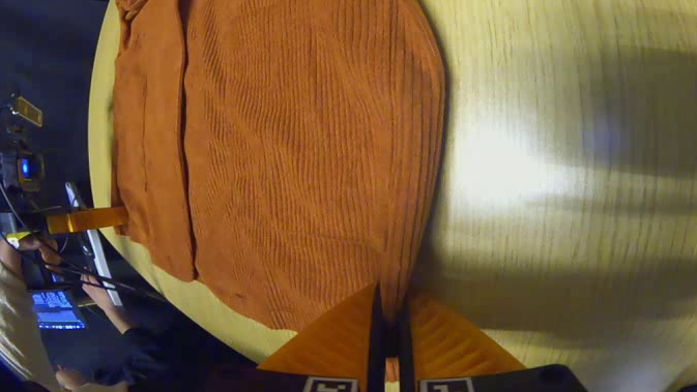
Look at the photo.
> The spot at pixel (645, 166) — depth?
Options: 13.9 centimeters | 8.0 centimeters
8.0 centimeters
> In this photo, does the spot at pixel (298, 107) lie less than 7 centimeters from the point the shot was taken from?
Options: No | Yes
No
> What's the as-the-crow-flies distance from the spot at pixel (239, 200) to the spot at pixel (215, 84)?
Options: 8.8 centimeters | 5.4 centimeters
8.8 centimeters
